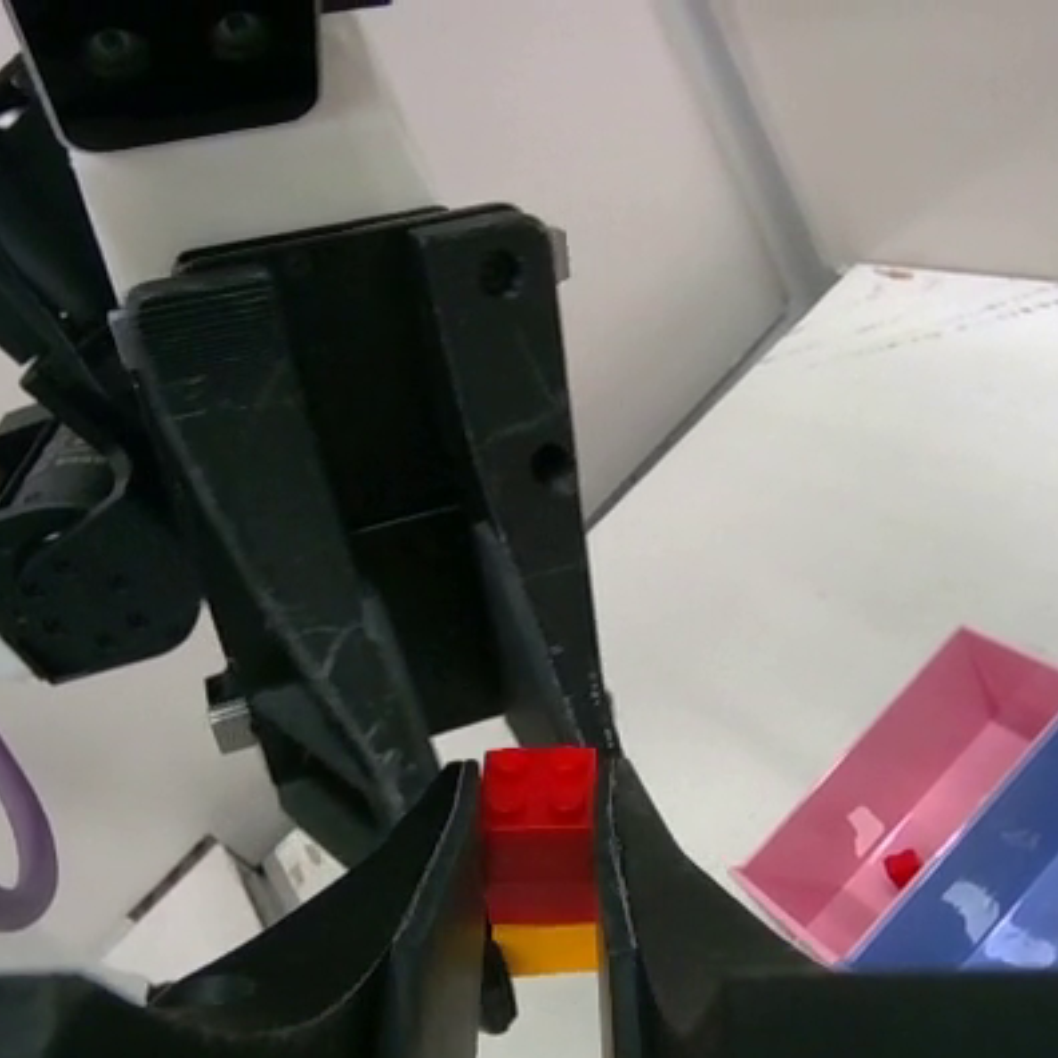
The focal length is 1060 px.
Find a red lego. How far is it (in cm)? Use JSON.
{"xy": [538, 789], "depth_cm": 14.3}
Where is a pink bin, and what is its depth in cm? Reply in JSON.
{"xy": [971, 714], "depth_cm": 53.5}
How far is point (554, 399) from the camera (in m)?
0.18
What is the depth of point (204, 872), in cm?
86.2
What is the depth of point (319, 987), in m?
0.07
